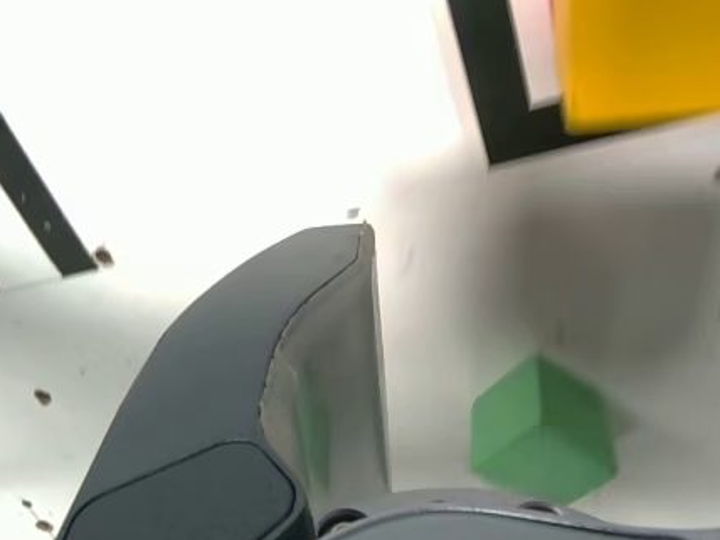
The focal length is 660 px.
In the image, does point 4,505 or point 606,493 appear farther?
point 4,505

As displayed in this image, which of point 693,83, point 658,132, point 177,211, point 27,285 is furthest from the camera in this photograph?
point 27,285

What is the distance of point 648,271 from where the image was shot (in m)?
0.24

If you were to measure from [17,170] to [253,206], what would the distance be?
9.7 cm

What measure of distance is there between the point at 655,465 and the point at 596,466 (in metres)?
0.07

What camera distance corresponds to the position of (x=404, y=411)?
0.30 metres

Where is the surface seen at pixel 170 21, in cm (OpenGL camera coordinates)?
(-6.3, 8.3, -22.1)

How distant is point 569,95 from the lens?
5.42 inches

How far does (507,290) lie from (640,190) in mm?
60

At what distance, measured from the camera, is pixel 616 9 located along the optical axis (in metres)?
0.12

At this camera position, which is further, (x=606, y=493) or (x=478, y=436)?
(x=606, y=493)

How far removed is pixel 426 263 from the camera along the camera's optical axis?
0.25m

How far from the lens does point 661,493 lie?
298mm

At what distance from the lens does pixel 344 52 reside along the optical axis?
217 millimetres

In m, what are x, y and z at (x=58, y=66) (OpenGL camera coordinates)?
(-0.107, 0.072, -0.236)

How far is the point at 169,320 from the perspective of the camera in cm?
29.1

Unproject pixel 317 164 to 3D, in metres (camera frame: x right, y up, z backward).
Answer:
(-0.015, 0.038, -0.239)

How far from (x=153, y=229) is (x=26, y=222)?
0.188ft

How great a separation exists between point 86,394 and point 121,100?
16.0 cm

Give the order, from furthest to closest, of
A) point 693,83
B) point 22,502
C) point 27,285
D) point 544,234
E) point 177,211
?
1. point 22,502
2. point 27,285
3. point 177,211
4. point 544,234
5. point 693,83

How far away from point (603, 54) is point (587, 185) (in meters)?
0.10

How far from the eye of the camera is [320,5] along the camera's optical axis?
21.0 cm

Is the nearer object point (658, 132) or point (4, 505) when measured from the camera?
point (658, 132)
